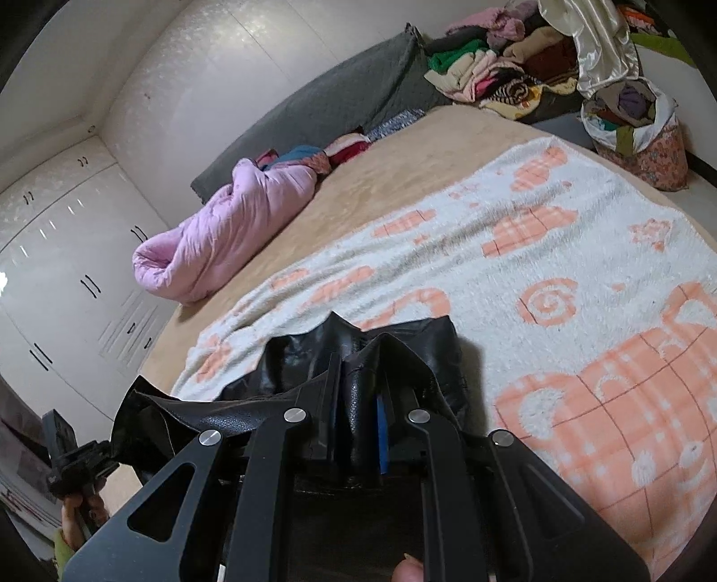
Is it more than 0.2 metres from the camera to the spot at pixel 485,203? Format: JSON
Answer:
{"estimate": true}
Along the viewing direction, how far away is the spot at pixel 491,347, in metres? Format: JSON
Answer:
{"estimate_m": 0.24}
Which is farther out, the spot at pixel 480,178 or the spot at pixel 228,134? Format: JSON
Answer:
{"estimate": "spot at pixel 228,134"}
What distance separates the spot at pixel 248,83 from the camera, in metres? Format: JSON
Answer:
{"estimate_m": 1.58}
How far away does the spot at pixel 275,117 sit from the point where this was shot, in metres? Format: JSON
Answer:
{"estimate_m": 1.66}
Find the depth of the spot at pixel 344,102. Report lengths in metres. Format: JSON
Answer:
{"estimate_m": 1.53}
